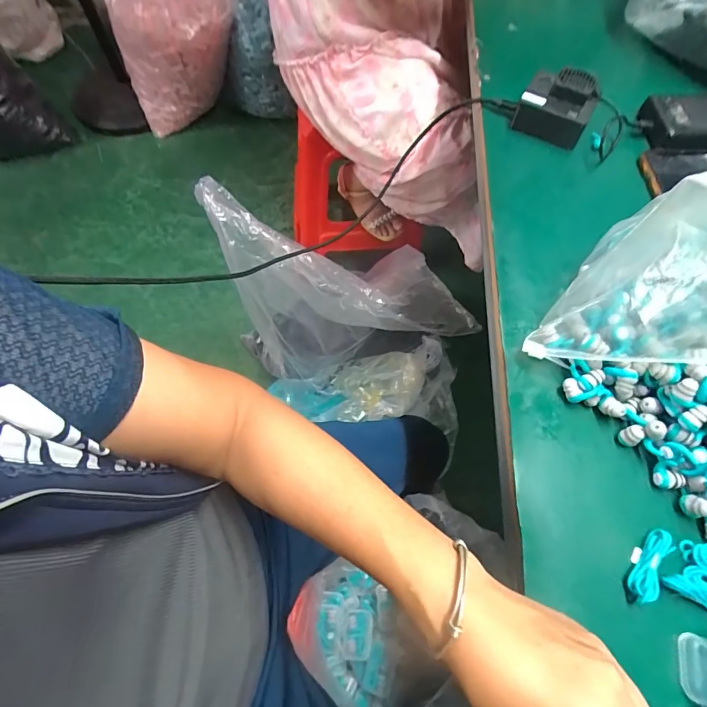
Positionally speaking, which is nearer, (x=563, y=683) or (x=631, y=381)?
(x=563, y=683)

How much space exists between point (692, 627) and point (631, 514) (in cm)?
7.2

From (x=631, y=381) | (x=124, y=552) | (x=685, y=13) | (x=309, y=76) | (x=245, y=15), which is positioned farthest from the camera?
(x=245, y=15)

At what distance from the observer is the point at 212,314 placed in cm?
128.3

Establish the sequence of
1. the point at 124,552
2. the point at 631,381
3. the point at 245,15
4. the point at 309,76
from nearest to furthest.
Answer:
the point at 124,552
the point at 631,381
the point at 309,76
the point at 245,15

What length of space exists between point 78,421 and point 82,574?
0.252ft

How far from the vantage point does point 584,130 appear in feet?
1.494

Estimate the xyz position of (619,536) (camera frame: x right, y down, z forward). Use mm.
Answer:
(189, 130, 291)

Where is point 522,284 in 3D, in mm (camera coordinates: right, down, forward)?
(159, -64, 384)

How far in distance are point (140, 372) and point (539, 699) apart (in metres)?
0.257

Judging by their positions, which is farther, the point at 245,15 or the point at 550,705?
the point at 245,15

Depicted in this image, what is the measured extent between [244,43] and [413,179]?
841 mm

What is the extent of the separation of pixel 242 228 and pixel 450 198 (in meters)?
0.412

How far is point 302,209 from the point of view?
1.068 metres

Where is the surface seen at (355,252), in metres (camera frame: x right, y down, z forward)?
(0.005, -0.283, 1.157)

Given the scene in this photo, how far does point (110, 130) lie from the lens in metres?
1.636

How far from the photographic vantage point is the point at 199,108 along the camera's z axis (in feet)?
5.025

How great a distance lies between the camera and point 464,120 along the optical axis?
67.0cm

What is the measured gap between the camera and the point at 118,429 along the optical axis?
0.734ft

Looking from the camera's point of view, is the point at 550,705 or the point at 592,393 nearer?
the point at 550,705

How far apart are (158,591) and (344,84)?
0.778 m

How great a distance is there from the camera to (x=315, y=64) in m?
0.717

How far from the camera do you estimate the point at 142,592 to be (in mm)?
243
